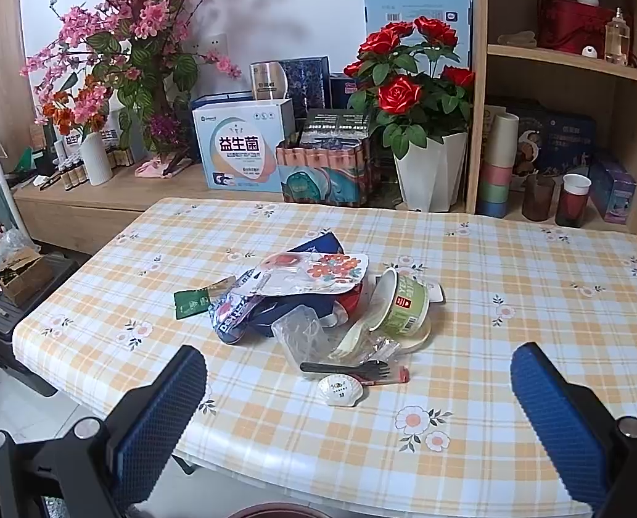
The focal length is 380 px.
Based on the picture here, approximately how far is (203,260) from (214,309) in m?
0.196

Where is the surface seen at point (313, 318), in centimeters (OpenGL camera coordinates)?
(-0.7, -7.2, -46.2)

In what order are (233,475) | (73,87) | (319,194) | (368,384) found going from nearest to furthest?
(233,475)
(368,384)
(319,194)
(73,87)

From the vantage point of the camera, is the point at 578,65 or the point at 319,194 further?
the point at 319,194

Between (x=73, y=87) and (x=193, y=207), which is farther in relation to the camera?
(x=73, y=87)

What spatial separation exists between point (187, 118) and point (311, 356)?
1.009 meters

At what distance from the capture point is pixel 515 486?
305 millimetres

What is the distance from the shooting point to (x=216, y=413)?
1.415 feet

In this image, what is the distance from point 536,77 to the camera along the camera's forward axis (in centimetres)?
80.1

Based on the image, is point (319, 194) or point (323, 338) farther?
point (319, 194)

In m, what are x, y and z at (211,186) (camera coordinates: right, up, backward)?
(-0.317, 0.209, -1.072)

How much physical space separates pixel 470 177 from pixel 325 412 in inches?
21.06

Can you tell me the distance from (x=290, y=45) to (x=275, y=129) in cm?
36.3

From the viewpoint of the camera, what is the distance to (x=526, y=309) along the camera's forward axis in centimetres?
51.2

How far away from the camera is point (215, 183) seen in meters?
1.056

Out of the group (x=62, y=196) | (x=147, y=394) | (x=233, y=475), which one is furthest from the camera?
(x=62, y=196)

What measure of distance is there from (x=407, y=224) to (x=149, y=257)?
537 mm

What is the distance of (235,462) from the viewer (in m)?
0.384

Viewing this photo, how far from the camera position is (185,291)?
64.0 centimetres

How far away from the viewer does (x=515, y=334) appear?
0.478m

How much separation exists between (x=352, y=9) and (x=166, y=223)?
0.767 meters

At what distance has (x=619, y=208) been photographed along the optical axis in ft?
2.256

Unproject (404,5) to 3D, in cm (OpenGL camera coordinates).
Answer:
(20.0, 63.6, -78.6)
